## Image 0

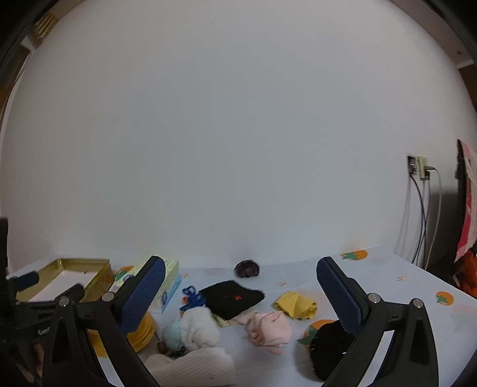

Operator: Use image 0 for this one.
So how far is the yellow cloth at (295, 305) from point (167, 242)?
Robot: Straight line: 358 millimeters.
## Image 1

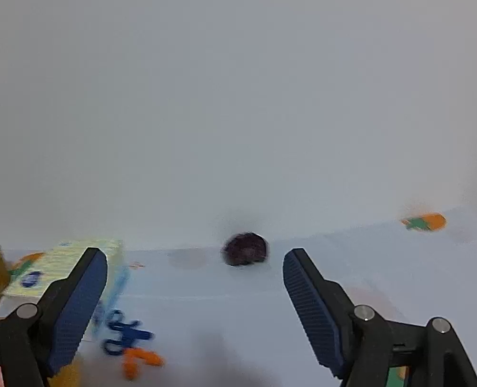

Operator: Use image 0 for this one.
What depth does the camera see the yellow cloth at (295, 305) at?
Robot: Its depth is about 280 millimeters.
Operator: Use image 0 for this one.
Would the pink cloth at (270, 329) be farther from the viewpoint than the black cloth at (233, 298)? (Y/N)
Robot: N.
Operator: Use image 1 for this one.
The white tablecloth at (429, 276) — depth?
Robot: 293 millimeters from the camera.
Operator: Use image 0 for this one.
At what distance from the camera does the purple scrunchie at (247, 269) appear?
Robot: I'd estimate 421 millimeters.
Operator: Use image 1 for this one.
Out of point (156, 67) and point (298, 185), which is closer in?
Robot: That's point (156, 67).
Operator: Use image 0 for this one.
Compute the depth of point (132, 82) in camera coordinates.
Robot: 379 millimeters from the camera.
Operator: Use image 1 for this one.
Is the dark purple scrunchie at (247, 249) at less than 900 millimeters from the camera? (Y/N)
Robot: Y.
